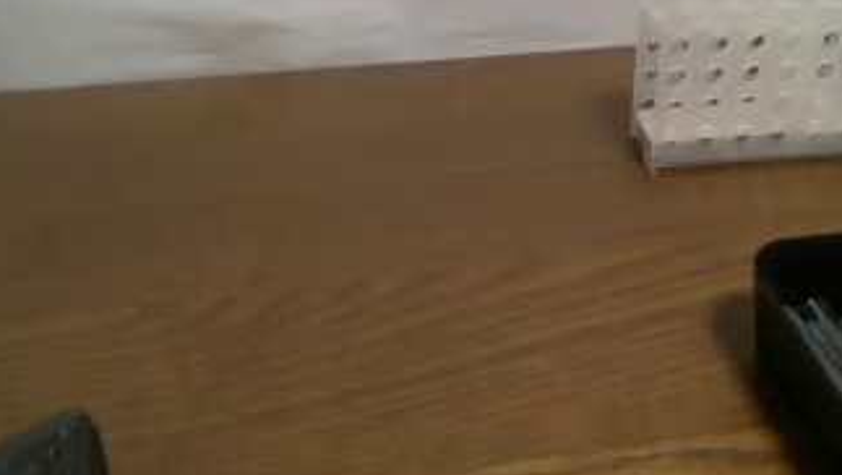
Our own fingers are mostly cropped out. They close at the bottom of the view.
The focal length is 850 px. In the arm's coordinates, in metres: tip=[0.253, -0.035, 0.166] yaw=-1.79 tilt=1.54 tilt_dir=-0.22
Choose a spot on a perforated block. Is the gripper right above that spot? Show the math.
Perforated block: at (796, 74)
Going straight down, the gripper lands: below the image
Gap right in the image ≈ 0.151 m
Gap up in the image ≈ 0.384 m
Image right, in the arm's axes = (cos(yaw), sin(yaw)) = (cos(-1.79), sin(-1.79)) = (-0.217, -0.976)
Image up, in the arm's axes = (-sin(yaw), cos(yaw)) = (0.976, -0.217)
Move = gap right · image right + gap up · image up = 0.151 · (-0.217, -0.976) + 0.384 · (0.976, -0.217) = (0.342, -0.231) m
Target = tip + move = (0.253, -0.035) + (0.342, -0.231) = (0.595, -0.266) m
Distance to move = √(0.342² + (-0.231)²) = 0.413 m
Lined up (within 0.02 m)? 0.413 ≥ 0.02, so no
